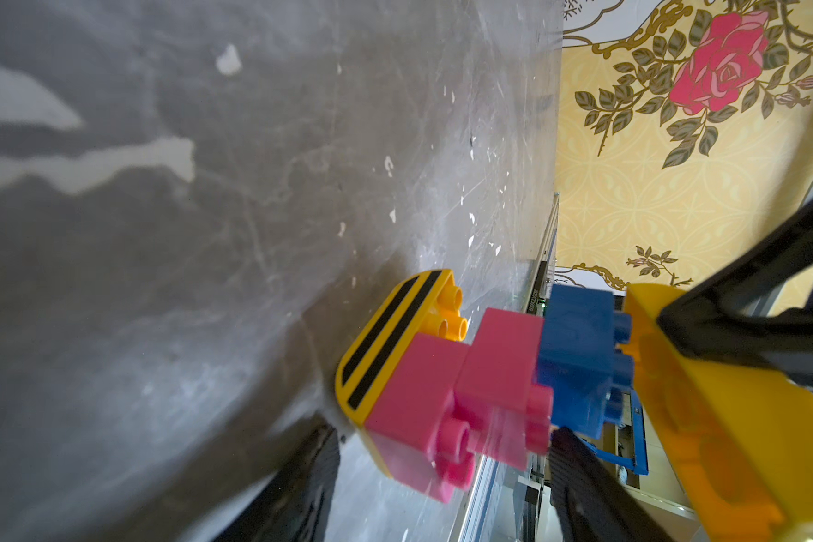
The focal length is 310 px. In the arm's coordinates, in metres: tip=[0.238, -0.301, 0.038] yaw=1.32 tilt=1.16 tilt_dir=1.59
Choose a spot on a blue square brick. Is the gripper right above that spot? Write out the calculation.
Blue square brick: pixel (577, 354)
Going straight down, the gripper lands at: (438, 443)
Offset right in the picture ≈ 0.014 m
Offset up in the picture ≈ 0.029 m
Picture right, in the arm's axes = (cos(yaw), sin(yaw)) = (cos(1.32), sin(1.32)) = (0.248, 0.969)
Picture up, in the arm's axes = (-sin(yaw), cos(yaw)) = (-0.969, 0.248)
Move = offset right × picture right + offset up × picture up = 0.014 × (0.248, 0.969) + 0.029 × (-0.969, 0.248) = (-0.025, 0.021) m
Target = tip + move = (0.238, -0.301) + (-0.025, 0.021) = (0.213, -0.280) m
Distance to move = √((-0.025)² + 0.021²) = 0.033 m
Lined up (within 0.02 m)? 0.033 ≥ 0.02, so no
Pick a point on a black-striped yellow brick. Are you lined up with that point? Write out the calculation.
Black-striped yellow brick: pixel (391, 331)
Going straight down, the gripper lands at: (438, 443)
Offset right in the picture ≈ 0.006 m, after correcting for the viewing angle (in raw pixels, the point is left of the landing spot)
Offset up in the picture ≈ 0.029 m
Picture right, in the arm's axes = (cos(yaw), sin(yaw)) = (cos(1.32), sin(1.32)) = (0.248, 0.969)
Picture up, in the arm's axes = (-sin(yaw), cos(yaw)) = (-0.969, 0.248)
Move = offset right × picture right + offset up × picture up = 0.006 × (0.248, 0.969) + 0.029 × (-0.969, 0.248) = (-0.027, 0.013) m
Target = tip + move = (0.238, -0.301) + (-0.027, 0.013) = (0.211, -0.288) m
Distance to move = √((-0.027)² + 0.013²) = 0.030 m
Lined up (within 0.02 m)? 0.030 ≥ 0.02, so no
